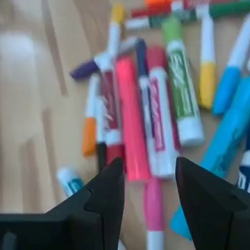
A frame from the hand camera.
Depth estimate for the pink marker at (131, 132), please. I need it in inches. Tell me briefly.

The pink marker at (131, 132) has a depth from the camera of 7.3 in.

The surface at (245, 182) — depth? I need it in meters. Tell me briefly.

The surface at (245, 182) appears at a camera distance of 0.134 m.

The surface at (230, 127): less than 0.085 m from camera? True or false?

false

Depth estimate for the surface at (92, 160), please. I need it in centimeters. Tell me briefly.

The camera sees the surface at (92, 160) at a depth of 21.7 cm.

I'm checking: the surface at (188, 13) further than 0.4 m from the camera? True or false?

false

